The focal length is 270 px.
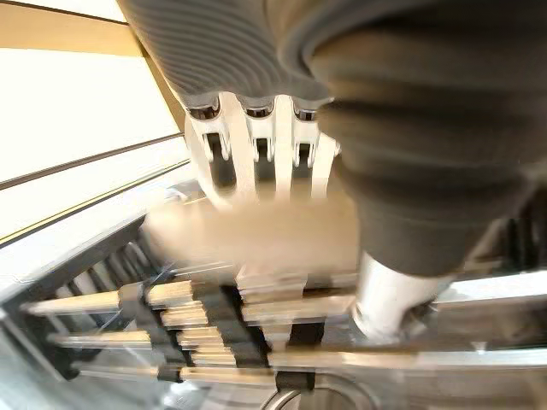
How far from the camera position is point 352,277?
0.442 ft

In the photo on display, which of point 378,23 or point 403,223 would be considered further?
point 403,223

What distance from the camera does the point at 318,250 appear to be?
0.380 ft

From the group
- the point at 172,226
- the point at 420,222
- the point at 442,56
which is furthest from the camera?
the point at 172,226

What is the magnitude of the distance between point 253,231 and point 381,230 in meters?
0.07

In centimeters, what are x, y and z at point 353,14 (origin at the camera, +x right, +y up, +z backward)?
(1.2, 3.4, -4.4)

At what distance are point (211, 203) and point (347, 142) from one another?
0.09m

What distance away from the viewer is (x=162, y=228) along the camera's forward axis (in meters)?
0.13

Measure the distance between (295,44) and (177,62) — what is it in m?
0.04

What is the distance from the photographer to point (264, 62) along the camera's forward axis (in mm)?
70

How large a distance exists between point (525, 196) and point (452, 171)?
0.054 feet

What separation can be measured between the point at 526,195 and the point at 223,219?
0.352 ft

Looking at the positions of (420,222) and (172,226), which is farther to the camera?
(172,226)

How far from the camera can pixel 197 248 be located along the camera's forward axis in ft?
0.42

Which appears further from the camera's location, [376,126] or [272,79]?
[272,79]

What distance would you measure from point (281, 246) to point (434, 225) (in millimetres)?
69

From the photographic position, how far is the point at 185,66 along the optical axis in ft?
0.25

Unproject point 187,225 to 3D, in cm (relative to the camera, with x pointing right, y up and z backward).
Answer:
(-4.4, -0.2, -12.8)

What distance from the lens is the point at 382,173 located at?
61 mm

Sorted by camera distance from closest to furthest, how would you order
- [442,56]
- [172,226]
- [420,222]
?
[442,56] < [420,222] < [172,226]

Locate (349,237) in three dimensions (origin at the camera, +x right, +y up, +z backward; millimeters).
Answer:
(29, -7, -112)

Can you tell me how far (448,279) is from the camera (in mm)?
76

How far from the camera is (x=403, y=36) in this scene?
43 mm
